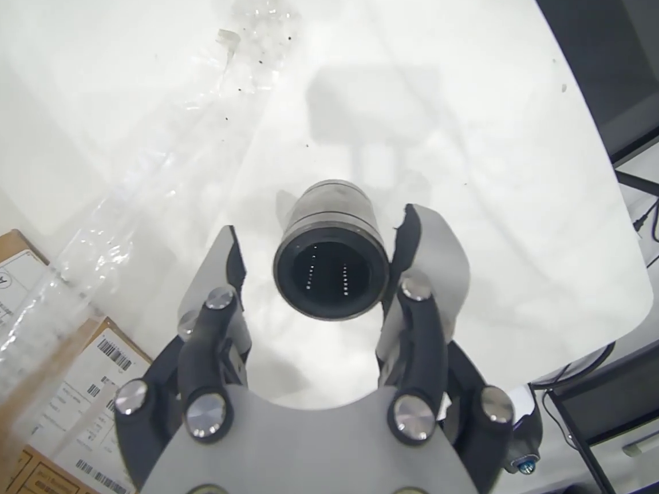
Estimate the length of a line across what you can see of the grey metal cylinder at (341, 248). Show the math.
Physical size ≈ 4.7 cm
Edge pixels: (272, 269), (380, 237)
Apparent size = √((380 − 272)² + (269 − 237)²) = 113 px
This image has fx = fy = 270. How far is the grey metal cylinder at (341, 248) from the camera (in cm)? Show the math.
Distance from the camera = focal length × physical size / apparent size = 270 × 4.7 / 113 = 11.2 cm
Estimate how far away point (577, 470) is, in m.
1.108
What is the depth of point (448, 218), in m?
0.173
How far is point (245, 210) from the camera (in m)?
0.188
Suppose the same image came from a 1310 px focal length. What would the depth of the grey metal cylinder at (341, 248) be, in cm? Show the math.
Distance from the camera = focal length × physical size / apparent size = 1310 × 4.7 / 113 = 54.5 cm
